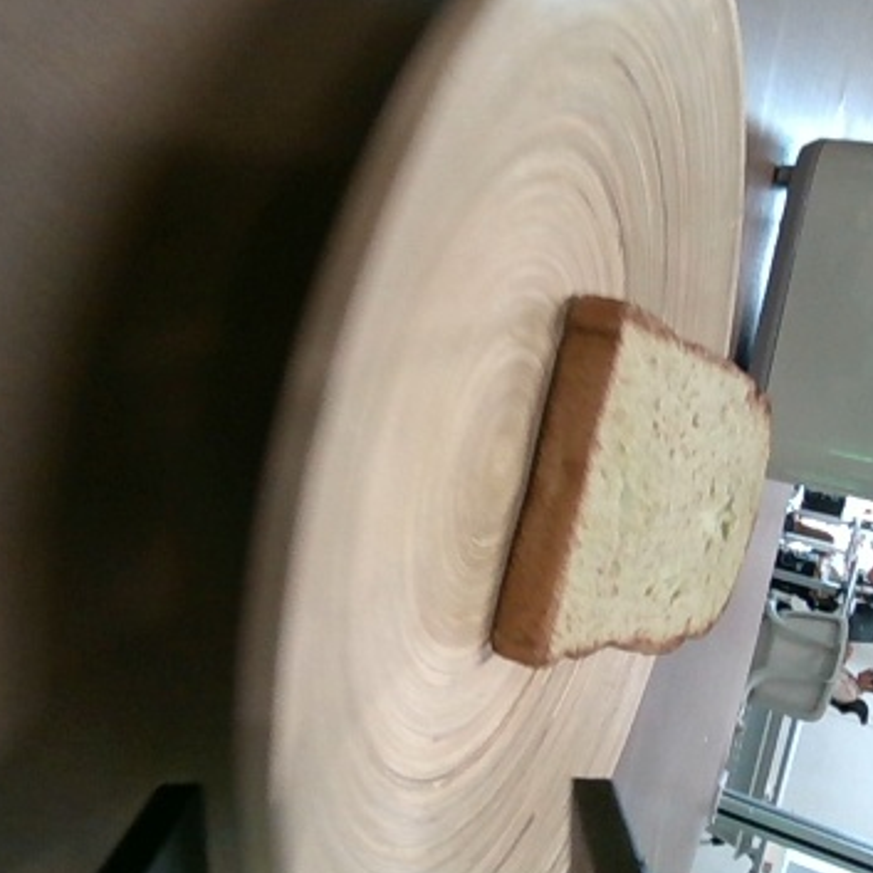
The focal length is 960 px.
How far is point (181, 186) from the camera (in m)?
0.157
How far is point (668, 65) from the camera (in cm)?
26.9
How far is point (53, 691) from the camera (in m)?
0.156
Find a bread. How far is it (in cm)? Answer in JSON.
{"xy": [644, 490], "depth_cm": 30.7}
